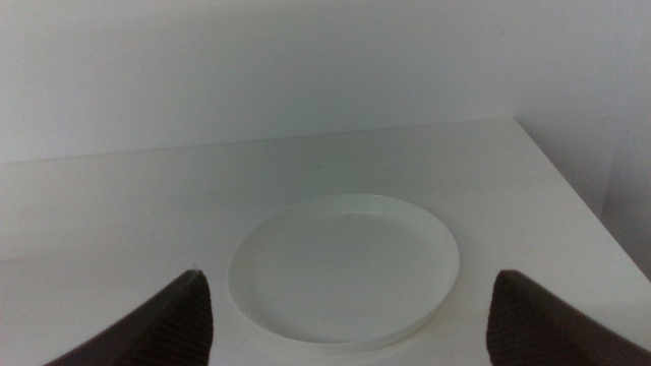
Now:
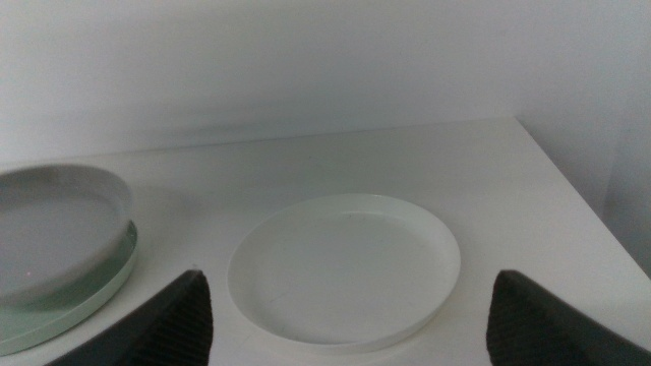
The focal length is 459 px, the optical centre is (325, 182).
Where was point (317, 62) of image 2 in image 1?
[317, 63]
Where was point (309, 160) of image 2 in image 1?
[309, 160]
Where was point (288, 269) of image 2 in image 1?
[288, 269]
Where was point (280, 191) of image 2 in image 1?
[279, 191]
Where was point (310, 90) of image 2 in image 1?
[310, 91]
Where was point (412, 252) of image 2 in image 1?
[411, 252]
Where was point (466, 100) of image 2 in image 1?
[465, 101]
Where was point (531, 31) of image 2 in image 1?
[530, 32]
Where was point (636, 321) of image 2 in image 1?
[635, 321]
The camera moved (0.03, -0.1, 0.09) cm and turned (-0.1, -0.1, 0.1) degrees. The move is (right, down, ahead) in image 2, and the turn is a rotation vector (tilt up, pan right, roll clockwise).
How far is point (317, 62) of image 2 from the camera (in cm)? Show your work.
Same point in image 1: (317, 63)
Lens distortion: small
With the camera's turn undone = (317, 63) rotated by (0.1, 0.1, -0.1) degrees = (318, 62)
Shift in x = 318 − 317 = 1 px, too small to triangulate
Depth by eye ≈ 59.5 cm
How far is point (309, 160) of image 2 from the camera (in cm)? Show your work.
Same point in image 1: (309, 160)
Lens distortion: small
With the camera's turn undone = (309, 160) rotated by (0.1, 0.1, -0.1) degrees = (310, 159)
Shift in x = 310 − 309 = 1 px, too small to triangulate
Depth by eye ≈ 57.5 cm
